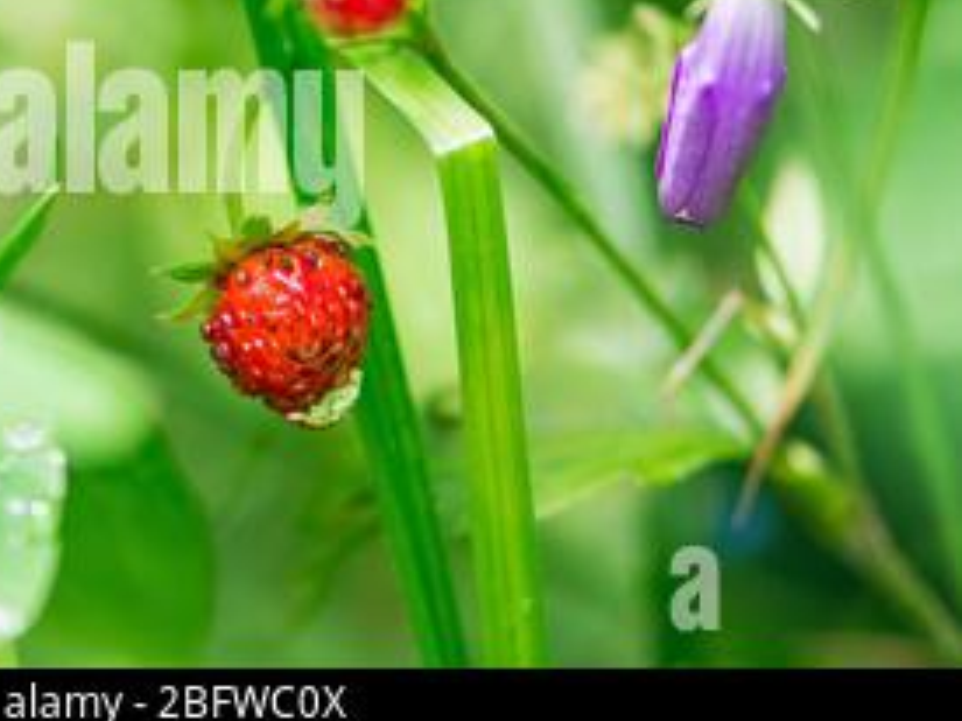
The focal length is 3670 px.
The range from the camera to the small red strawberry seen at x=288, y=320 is 24.6 cm.
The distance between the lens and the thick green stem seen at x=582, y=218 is 26.1 cm.
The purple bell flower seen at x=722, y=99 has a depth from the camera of 24.3 cm.
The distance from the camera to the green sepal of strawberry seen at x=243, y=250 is 25.5 cm.
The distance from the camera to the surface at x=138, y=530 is 28.2 cm.
